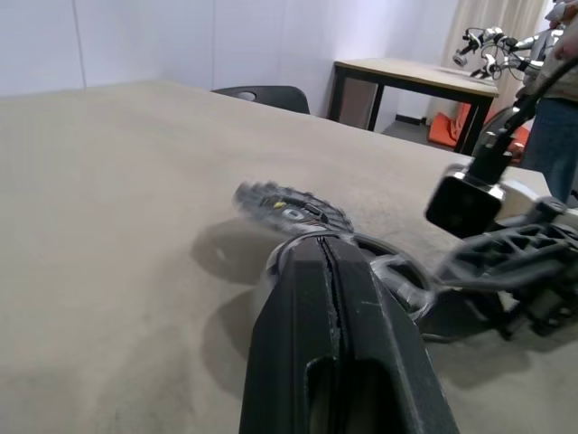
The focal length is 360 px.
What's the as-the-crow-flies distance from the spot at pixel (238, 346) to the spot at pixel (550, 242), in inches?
6.8 inches
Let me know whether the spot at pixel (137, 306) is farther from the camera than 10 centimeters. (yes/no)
yes
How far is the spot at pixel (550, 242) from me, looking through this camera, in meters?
0.180 meters
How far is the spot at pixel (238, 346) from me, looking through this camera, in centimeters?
19.0 centimeters
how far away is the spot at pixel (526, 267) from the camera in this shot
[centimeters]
17.1 centimeters
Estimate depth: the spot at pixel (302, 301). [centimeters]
6.7 centimeters
